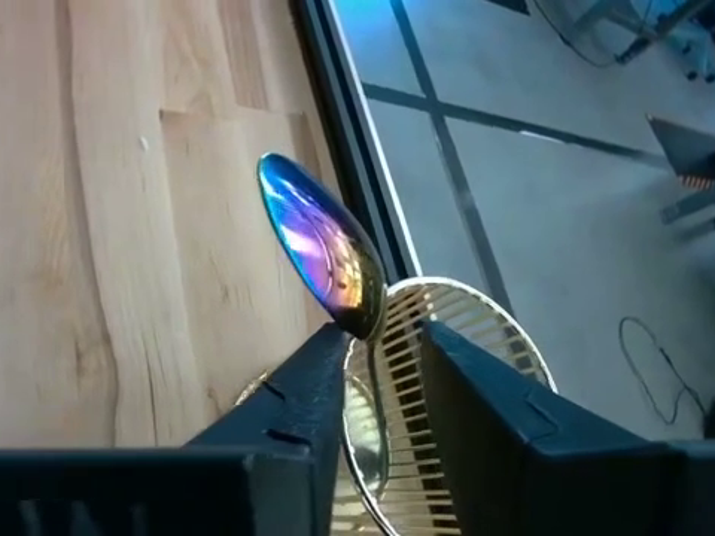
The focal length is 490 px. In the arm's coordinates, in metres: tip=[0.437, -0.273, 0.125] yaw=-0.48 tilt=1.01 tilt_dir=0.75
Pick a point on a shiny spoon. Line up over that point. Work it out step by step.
Shiny spoon: at (319, 249)
Spot straight below the gripper: (234, 447)
Error right in the picture ≈ -0.021 m (measured parallel to the ground, though from here the point appears right of the landing spot)
Error up in the picture ≈ 0.017 m
Picture right, in the arm's axes = (cos(yaw), sin(yaw)) = (cos(-0.48), sin(-0.48)) = (0.887, -0.462)
Picture up, in the arm's axes = (-sin(yaw), cos(yaw)) = (0.462, 0.887)
Move = error right · picture right + error up · picture up = -0.021 · (0.887, -0.462) + 0.017 · (0.462, 0.887) = (-0.011, 0.025) m
New position = tip + move = (0.437, -0.273) + (-0.011, 0.025) = (0.426, -0.248) m
Distance to move = √((-0.011)² + 0.025²) = 0.027 m
Lined up already (within 0.02 m)? 0.027 ≥ 0.02, so no
